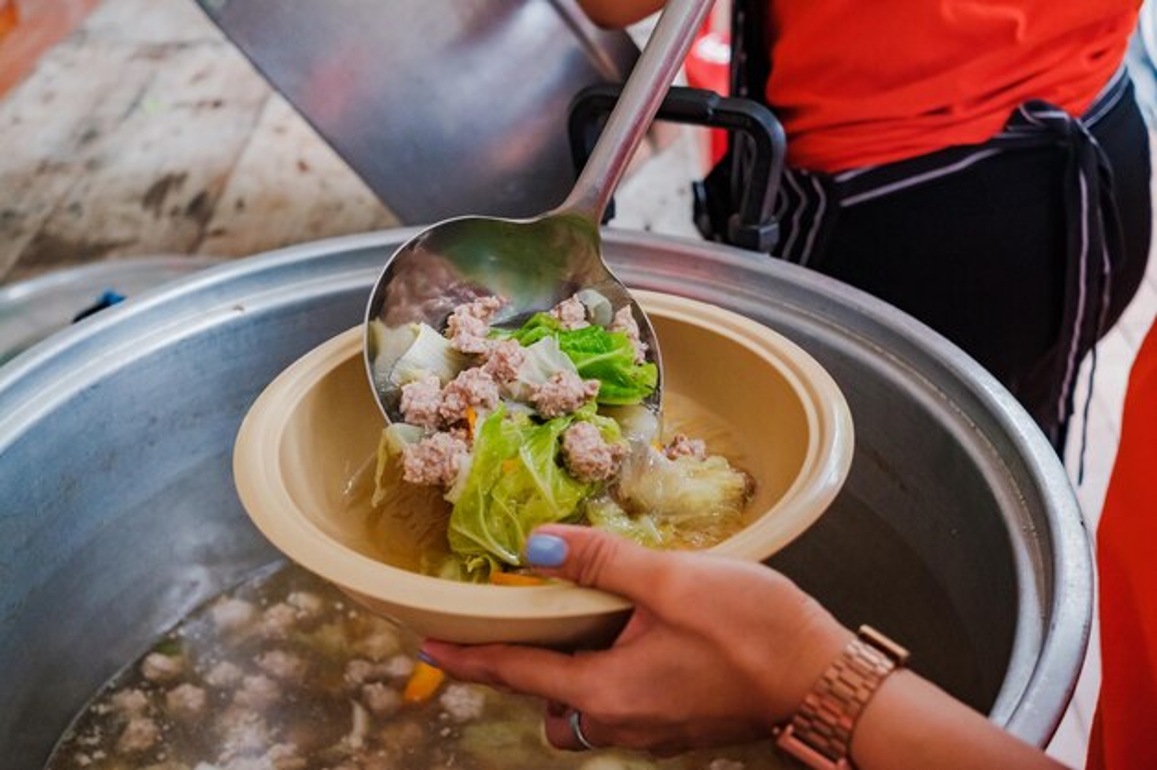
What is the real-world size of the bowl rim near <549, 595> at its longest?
Around 0.199m long.
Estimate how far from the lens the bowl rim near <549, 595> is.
0.516m, roughly.
